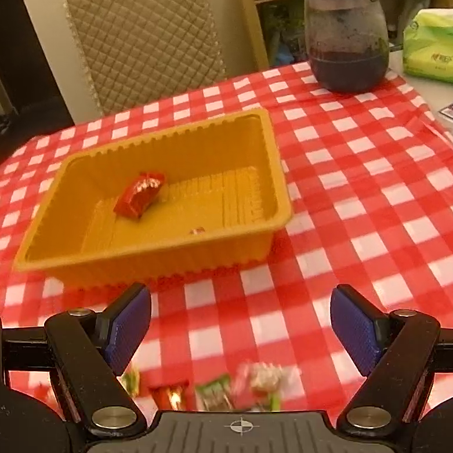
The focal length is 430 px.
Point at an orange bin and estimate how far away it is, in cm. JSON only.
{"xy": [224, 188], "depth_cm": 51.3}
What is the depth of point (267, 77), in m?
0.735
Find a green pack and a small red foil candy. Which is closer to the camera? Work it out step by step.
Green pack: pixel (437, 39), depth ≈ 59.0 cm
Small red foil candy: pixel (143, 188), depth ≈ 49.7 cm
Comparison: 49.7 < 59.0
Closer to the camera: small red foil candy
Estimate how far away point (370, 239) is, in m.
0.401
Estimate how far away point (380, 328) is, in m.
0.095
